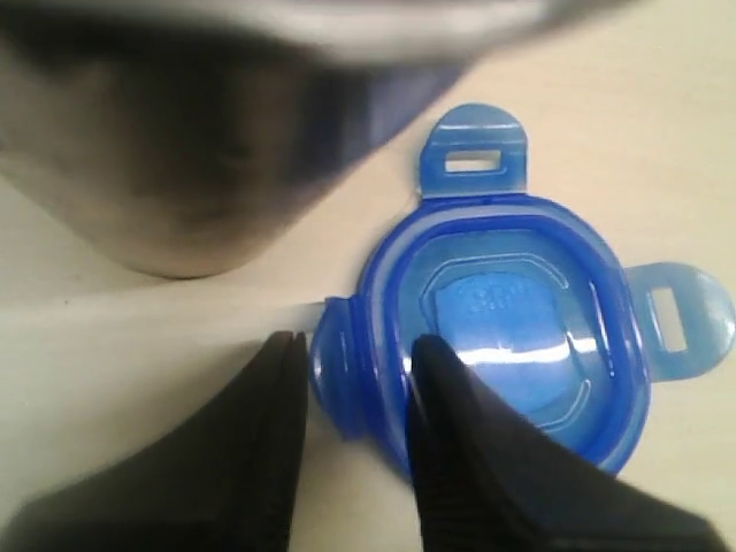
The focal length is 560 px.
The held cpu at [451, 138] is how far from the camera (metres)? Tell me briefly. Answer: No held cpu in view, so I can't say.
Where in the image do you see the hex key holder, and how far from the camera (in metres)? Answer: I don't see any hex key holder in this image.
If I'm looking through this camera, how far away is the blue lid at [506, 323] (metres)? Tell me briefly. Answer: Somewhere near 0.162 meters.
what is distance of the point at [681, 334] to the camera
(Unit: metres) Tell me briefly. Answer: It's about 0.178 meters away.
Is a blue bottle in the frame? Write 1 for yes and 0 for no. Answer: 0
